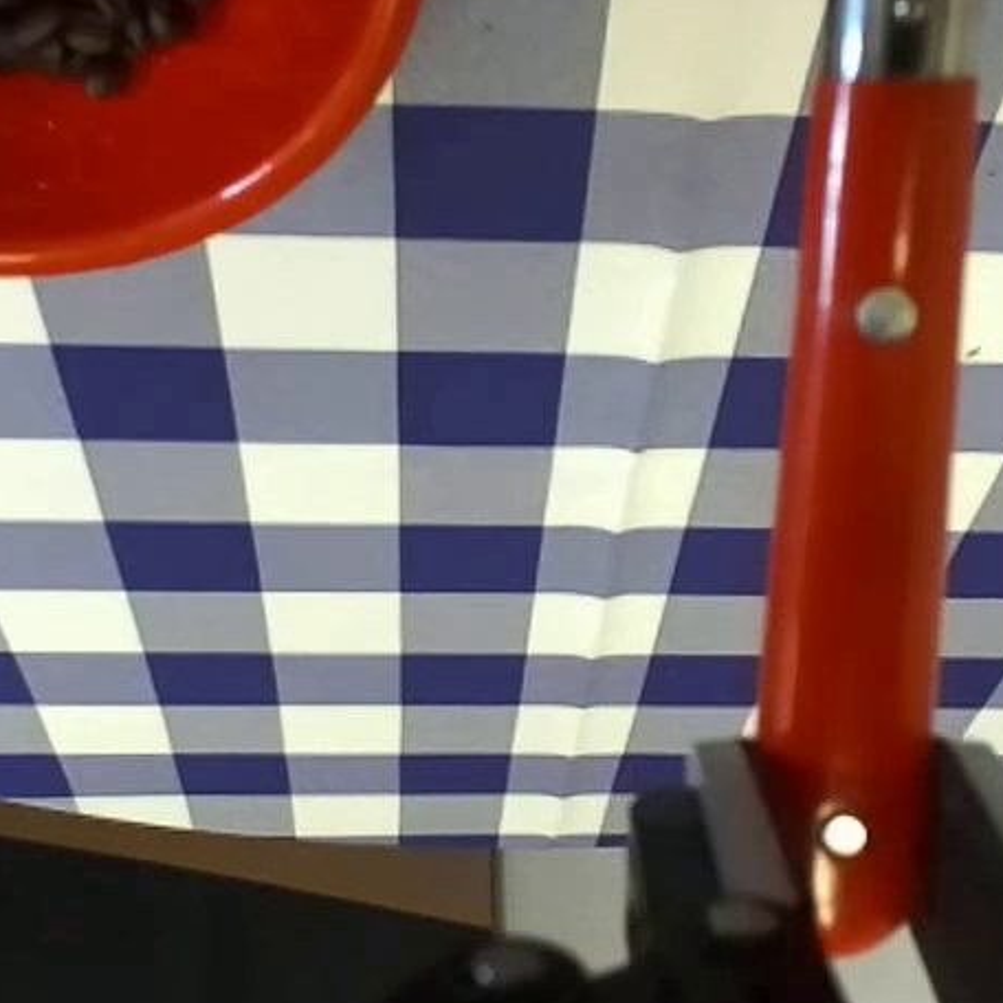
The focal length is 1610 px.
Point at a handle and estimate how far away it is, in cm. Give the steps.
Position in the image: (850, 680)
Edge pixels: (785, 408), (954, 421)
Apparent span = sqrt((954 - 785)**2 + (421 - 408)**2) = 169 px
Physical span ~ 1.5 cm
Depth = focal length * physical span / apparent span = 1610 * 1.5 / 169 = 14.3 cm
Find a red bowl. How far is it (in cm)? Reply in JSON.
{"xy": [27, 179], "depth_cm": 30.3}
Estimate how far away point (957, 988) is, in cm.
14.7
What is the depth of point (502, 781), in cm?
65.7
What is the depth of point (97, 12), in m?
0.291
